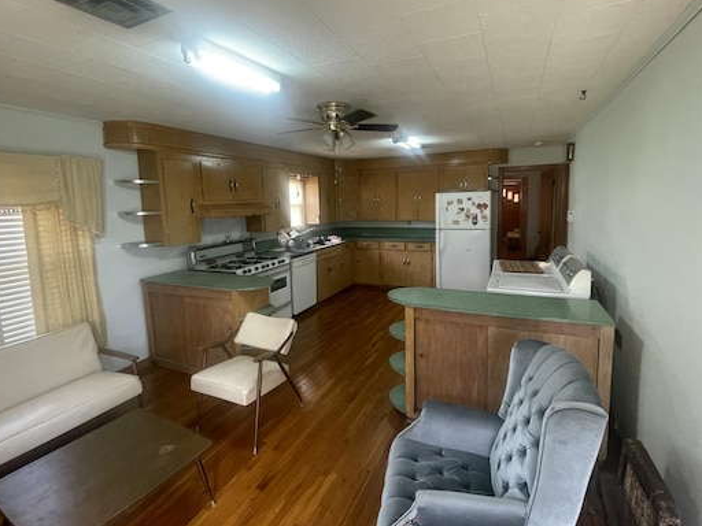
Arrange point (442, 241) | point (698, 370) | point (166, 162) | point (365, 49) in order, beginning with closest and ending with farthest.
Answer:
point (698, 370) → point (365, 49) → point (166, 162) → point (442, 241)

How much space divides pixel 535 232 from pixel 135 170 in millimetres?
6673

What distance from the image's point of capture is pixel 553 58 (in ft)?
5.92

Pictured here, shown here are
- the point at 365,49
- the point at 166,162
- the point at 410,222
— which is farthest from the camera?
the point at 410,222

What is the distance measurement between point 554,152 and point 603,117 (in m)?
2.50

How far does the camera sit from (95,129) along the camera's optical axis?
296 centimetres

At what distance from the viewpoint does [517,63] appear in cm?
187

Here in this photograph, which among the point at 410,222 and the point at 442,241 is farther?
the point at 410,222

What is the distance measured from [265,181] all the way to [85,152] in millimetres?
1905

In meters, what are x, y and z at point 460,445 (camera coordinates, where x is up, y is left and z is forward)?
(-0.86, -0.52, 1.69)

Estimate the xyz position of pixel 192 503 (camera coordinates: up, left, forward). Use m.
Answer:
(-1.29, 0.85, 1.97)

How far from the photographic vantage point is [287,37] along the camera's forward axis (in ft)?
4.90

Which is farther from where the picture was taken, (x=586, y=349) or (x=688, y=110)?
(x=586, y=349)

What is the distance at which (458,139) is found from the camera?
4.27 m

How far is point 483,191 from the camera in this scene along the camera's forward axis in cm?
509

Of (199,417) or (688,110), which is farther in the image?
(199,417)

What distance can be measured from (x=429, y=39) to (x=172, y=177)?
2739 mm

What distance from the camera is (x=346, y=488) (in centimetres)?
203

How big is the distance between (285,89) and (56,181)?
2.00 meters

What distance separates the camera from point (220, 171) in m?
3.80

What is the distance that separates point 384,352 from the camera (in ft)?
12.2

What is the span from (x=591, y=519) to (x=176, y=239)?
366cm

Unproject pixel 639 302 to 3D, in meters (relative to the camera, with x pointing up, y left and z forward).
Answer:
(-0.21, -1.63, 1.94)
